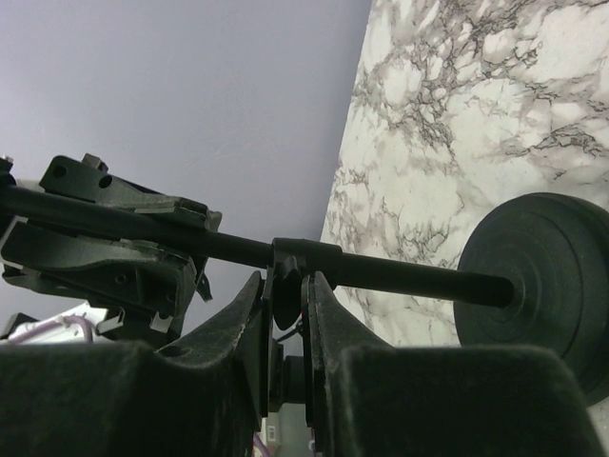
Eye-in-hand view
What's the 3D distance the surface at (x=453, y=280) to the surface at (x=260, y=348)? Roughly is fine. 13 centimeters
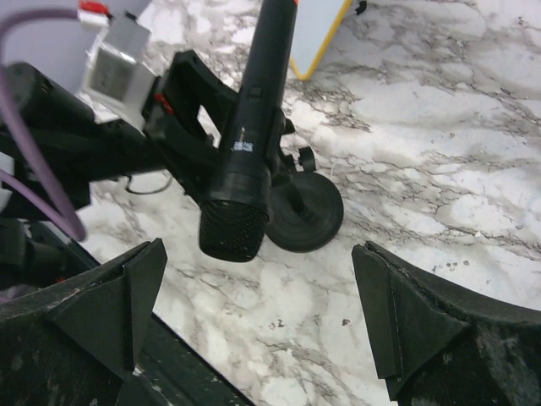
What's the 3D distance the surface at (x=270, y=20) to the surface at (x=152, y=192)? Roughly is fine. 34 centimeters
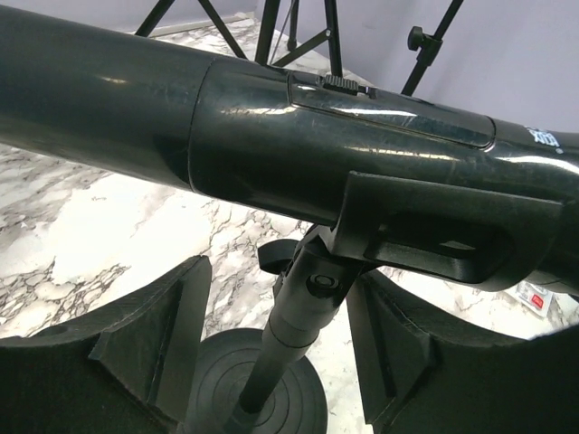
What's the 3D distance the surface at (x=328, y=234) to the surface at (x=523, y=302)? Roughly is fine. 39 centimeters
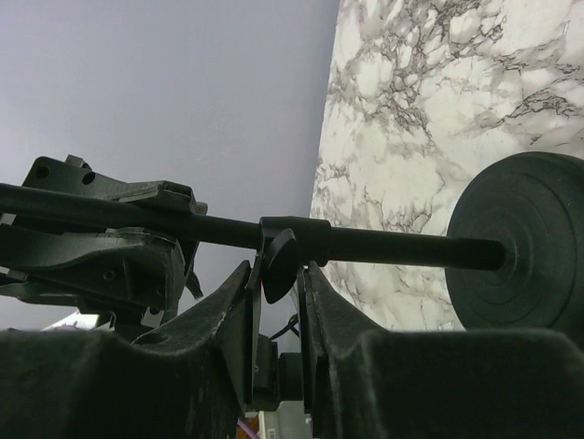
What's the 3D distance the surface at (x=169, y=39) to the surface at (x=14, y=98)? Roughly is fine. 27 centimeters
